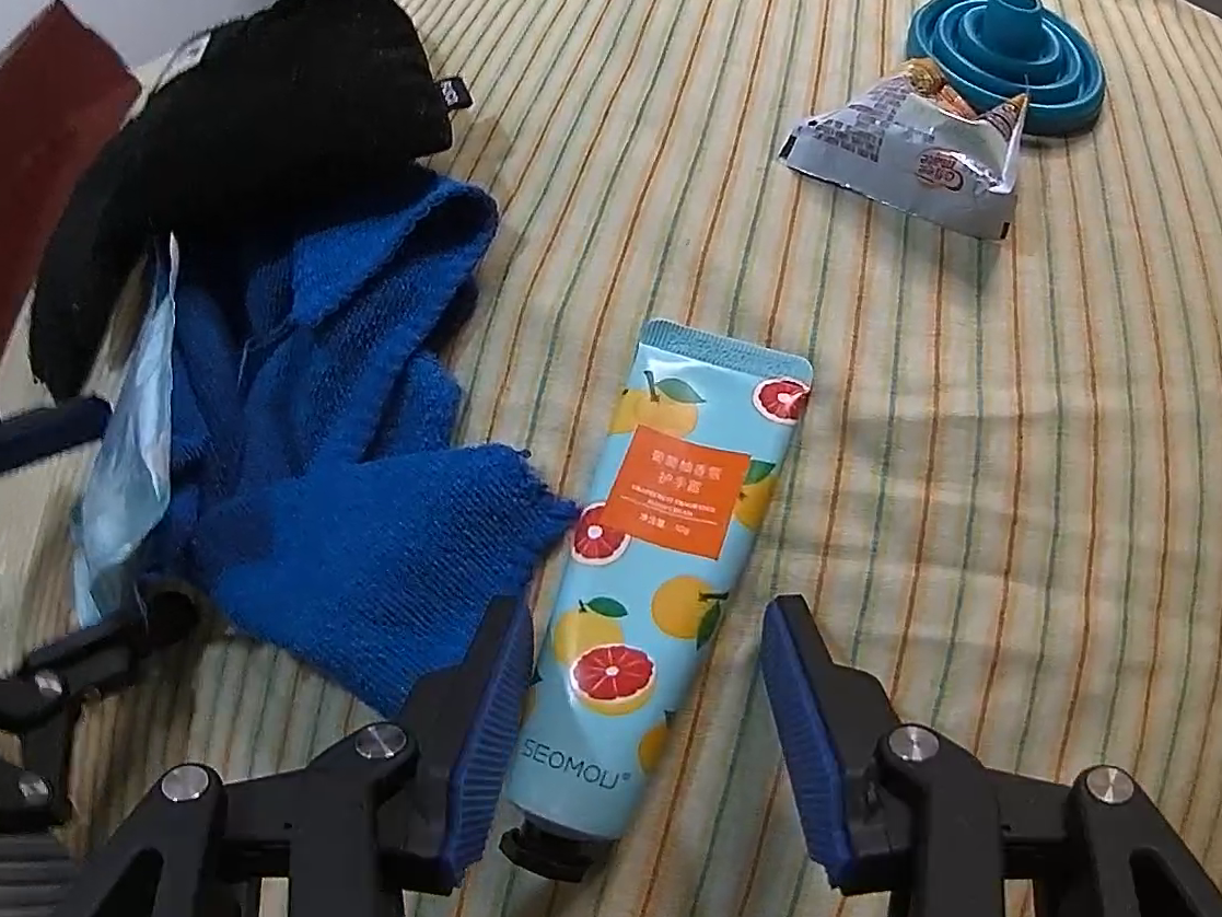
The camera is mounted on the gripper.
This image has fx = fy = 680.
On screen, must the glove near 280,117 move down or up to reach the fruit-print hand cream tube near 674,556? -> down
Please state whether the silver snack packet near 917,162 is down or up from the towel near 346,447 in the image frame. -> up
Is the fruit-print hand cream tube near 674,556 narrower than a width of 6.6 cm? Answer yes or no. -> yes
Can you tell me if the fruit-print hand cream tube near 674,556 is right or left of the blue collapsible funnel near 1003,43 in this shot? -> left
